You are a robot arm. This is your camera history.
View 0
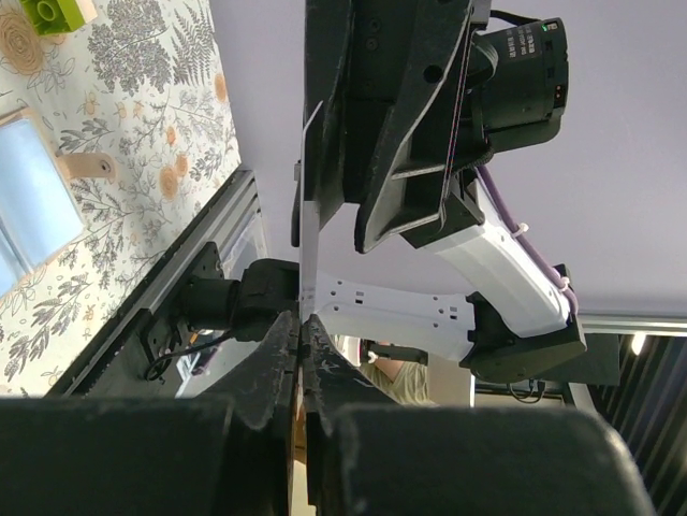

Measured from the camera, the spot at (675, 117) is 67.6 cm away.
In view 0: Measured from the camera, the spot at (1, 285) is 29.1 cm away.
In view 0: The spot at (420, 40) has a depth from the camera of 18.8 cm.
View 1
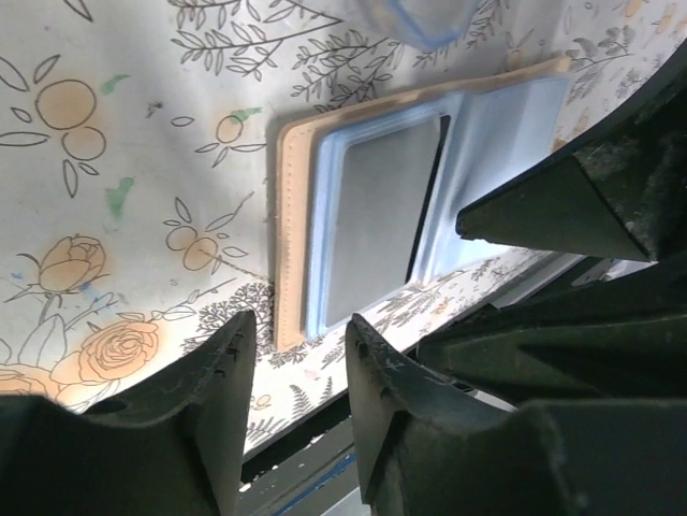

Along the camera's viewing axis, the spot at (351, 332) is 12.7 cm out.
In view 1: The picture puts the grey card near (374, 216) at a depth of 18.3 cm.
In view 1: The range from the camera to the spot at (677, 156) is 16.7 cm.
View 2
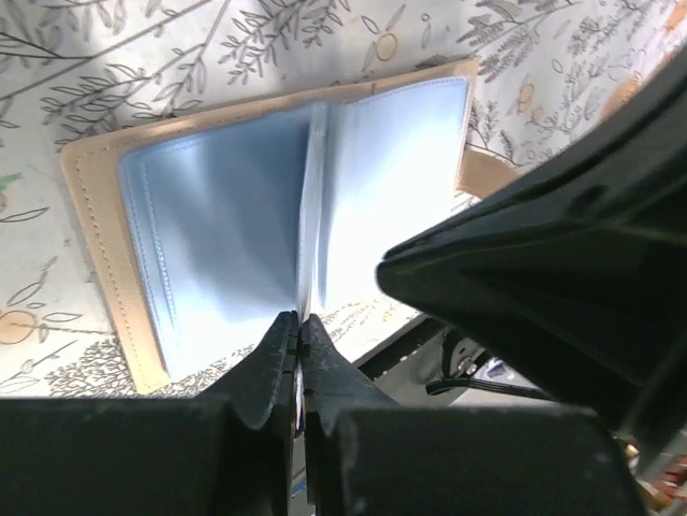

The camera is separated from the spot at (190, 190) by 14.2 cm.
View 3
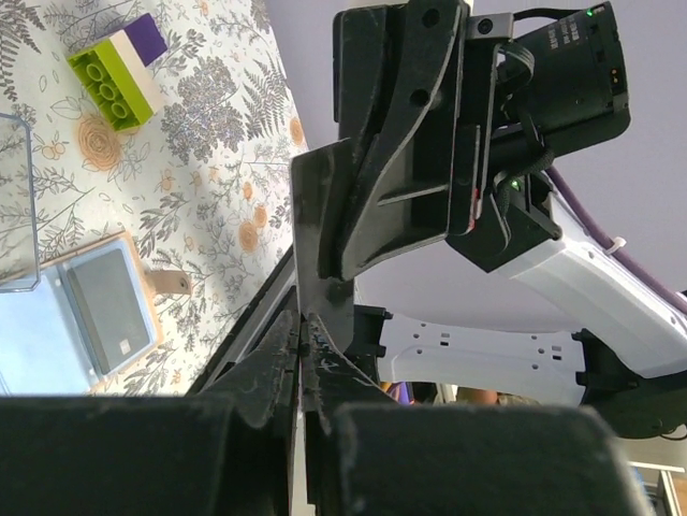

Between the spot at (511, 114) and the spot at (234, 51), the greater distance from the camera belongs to the spot at (234, 51).
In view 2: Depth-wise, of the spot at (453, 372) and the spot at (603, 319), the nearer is the spot at (603, 319).
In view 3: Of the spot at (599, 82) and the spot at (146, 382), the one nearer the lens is the spot at (599, 82).
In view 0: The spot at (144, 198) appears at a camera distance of 47.4 cm.
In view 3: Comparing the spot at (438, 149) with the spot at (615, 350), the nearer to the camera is the spot at (438, 149).
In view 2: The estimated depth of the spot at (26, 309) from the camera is 13.0 cm.
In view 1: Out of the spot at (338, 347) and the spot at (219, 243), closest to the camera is the spot at (219, 243).
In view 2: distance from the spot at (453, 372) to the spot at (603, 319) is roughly 25.2 cm
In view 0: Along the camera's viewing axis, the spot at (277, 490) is 5.9 cm out.
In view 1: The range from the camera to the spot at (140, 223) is 12.7 cm.
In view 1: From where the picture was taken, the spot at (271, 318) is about 19.0 cm away.
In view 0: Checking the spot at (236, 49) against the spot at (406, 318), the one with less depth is the spot at (406, 318).
